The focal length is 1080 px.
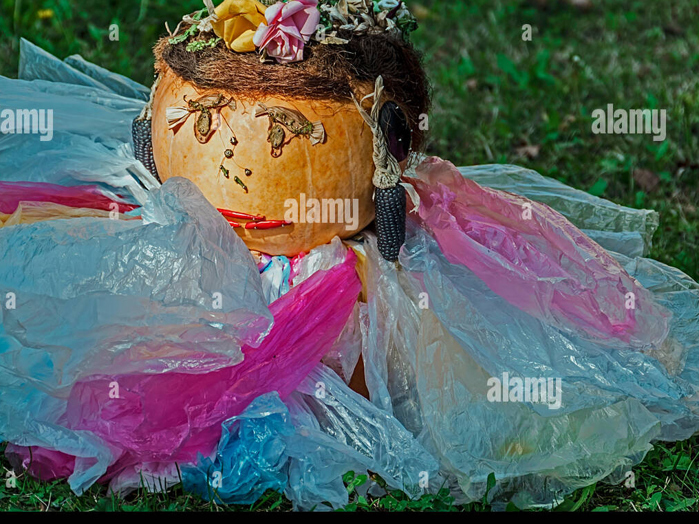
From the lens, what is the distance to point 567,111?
5.55 m

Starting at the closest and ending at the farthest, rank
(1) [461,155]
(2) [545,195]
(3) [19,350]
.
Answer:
1. (3) [19,350]
2. (2) [545,195]
3. (1) [461,155]

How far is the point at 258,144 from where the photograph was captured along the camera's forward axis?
3.08 metres

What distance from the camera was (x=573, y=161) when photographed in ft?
16.9

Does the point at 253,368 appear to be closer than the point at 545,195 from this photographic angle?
Yes

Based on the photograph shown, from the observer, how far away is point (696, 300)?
366 cm

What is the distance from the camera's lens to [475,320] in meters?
3.23

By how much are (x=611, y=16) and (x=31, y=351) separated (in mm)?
4706

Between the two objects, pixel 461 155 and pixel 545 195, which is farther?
pixel 461 155

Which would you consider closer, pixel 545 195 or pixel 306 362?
pixel 306 362

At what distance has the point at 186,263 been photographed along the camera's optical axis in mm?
2888

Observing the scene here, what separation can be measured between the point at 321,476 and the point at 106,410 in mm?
616

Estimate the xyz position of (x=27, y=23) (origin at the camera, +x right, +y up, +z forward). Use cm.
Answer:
(-167, 123, 552)

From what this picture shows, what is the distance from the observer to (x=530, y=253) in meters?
3.40

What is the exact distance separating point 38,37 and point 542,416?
351 centimetres

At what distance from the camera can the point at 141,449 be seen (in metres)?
2.90

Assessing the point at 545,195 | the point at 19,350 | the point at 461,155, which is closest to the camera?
the point at 19,350

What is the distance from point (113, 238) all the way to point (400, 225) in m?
0.87

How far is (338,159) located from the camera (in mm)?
3164

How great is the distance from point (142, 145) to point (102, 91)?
0.63m

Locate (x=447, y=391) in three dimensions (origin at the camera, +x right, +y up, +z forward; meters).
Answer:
(0.28, -0.37, 3.11)

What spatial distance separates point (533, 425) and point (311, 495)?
2.16ft

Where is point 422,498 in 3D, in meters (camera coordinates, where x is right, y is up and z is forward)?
(0.21, -0.66, 3.05)
